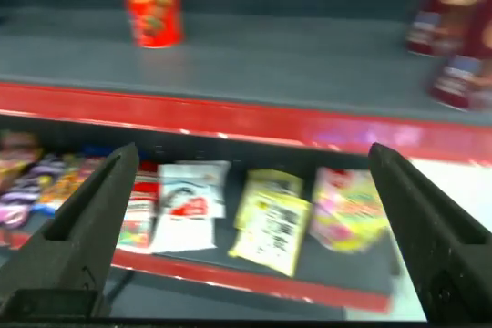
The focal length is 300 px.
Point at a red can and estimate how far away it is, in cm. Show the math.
Location: (155, 14)
Edges: (131, 23), (180, 23)
Size in pixels = 180 - 131 = 49 px
Physical size ≈ 7.1 cm
Distance = focal length * physical size / size in pixels = 300 * 7.1 / 49 = 43.5 cm
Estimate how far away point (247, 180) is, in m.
0.798
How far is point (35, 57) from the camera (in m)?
0.440
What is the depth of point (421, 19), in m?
0.387
